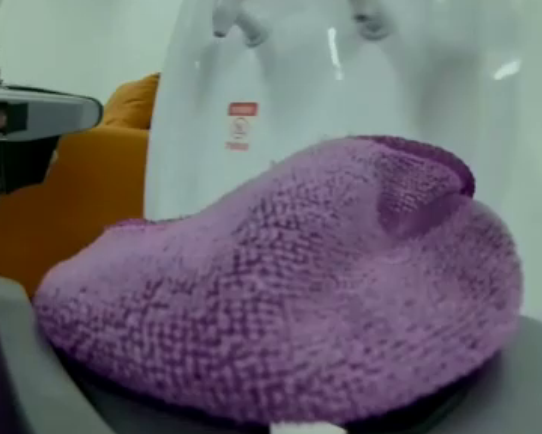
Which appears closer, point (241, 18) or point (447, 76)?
point (447, 76)

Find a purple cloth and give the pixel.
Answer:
(289, 299)

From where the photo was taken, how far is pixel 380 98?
127 mm

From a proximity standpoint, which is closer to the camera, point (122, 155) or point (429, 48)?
point (429, 48)

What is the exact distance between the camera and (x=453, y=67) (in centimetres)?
9.2

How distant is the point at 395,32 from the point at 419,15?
23 mm

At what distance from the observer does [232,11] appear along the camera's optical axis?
0.433ft

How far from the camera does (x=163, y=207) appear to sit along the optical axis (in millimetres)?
264

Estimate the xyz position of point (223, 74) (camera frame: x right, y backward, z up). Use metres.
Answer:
(-0.053, -0.197, 0.134)

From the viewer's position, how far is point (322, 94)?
0.490 ft

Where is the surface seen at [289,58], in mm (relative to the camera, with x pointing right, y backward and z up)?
(9, -157, 128)

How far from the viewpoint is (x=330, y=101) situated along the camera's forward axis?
14.7 cm

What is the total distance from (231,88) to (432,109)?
176 mm

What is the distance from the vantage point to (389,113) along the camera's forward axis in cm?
12.6

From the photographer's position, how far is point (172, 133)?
23.1 centimetres

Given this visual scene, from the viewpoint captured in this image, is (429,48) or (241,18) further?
(241,18)

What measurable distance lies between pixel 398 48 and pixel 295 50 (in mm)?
83

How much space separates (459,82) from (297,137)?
12.6 centimetres
